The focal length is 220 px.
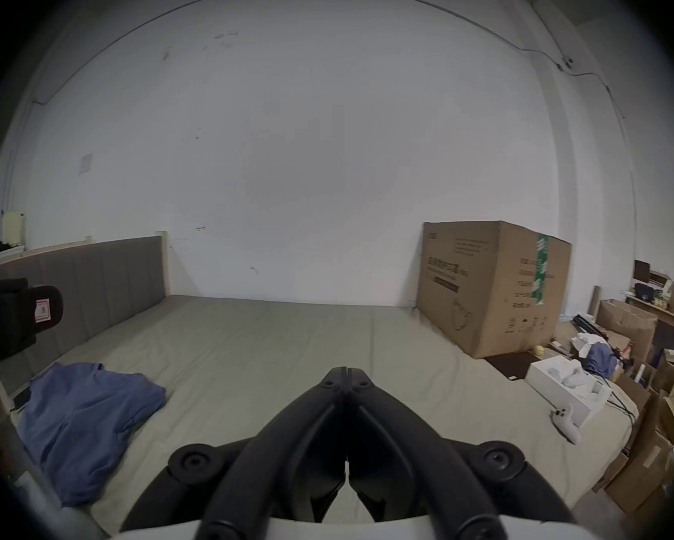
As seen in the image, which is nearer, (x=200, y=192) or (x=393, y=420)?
(x=393, y=420)

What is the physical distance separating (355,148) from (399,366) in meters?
1.043

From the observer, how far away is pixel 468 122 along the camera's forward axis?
1013mm

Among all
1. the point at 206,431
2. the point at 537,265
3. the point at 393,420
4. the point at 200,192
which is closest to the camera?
the point at 393,420

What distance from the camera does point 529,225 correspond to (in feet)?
3.643

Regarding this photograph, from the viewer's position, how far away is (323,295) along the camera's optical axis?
3.870 feet

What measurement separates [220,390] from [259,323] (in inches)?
16.57

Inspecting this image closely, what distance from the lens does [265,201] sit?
1.082m

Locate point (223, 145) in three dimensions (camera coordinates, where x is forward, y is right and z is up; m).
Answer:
(1.004, -0.634, 0.695)

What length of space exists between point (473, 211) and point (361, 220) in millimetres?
684

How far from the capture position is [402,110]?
1.012 metres

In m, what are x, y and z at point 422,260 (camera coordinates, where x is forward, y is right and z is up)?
(1.181, 0.484, 0.057)

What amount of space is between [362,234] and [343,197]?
0.217 metres

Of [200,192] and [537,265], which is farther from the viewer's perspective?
[200,192]

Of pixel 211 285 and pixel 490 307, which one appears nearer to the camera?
pixel 490 307

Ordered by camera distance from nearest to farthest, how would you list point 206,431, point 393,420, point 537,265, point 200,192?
point 393,420 → point 206,431 → point 537,265 → point 200,192

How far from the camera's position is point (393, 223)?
3.743ft

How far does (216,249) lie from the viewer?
110.4cm

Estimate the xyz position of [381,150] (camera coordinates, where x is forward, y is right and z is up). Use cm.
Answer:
(105.8, 23.1, 64.4)

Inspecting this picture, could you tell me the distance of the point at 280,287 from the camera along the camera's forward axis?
1161 mm

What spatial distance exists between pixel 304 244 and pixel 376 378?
77.7cm

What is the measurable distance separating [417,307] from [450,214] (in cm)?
57.7

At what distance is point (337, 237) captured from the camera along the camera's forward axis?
1136mm
